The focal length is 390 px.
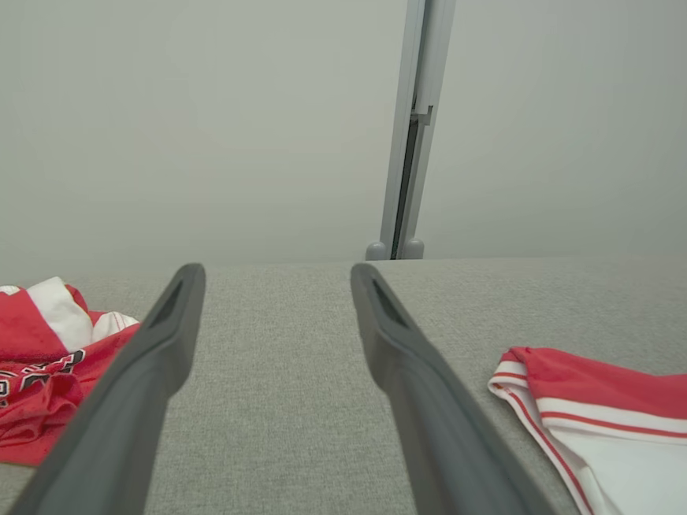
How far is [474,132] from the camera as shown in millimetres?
757

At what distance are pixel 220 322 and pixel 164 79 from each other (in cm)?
49.2

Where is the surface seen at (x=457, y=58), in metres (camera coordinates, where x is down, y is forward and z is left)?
(-0.344, 0.694, -0.194)

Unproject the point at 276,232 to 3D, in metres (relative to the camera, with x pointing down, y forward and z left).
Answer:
(-0.051, 0.757, 0.135)

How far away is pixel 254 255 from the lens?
768 mm

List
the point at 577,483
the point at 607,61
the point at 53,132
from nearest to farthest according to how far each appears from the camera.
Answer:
1. the point at 577,483
2. the point at 53,132
3. the point at 607,61

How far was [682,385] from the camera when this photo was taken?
0.266 m

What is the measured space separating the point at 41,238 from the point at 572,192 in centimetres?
108.3

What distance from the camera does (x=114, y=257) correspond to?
0.711 meters

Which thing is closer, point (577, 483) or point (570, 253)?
point (577, 483)

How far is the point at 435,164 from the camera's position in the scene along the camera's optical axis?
77.1cm

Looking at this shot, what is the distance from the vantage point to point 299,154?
70.3 centimetres

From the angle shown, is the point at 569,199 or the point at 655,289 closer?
the point at 655,289

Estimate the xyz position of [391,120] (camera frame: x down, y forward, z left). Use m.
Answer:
(-0.248, 0.710, -0.084)

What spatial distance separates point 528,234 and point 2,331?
2.996ft

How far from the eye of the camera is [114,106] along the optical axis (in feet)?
1.988

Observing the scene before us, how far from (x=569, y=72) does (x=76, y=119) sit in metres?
0.877

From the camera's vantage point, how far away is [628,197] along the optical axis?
0.882 metres

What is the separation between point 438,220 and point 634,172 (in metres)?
0.417

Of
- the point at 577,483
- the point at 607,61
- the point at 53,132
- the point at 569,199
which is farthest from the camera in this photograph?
the point at 569,199

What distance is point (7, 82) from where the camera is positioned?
21.83 inches

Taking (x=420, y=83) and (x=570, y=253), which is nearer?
(x=420, y=83)

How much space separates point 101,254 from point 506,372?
2.438ft
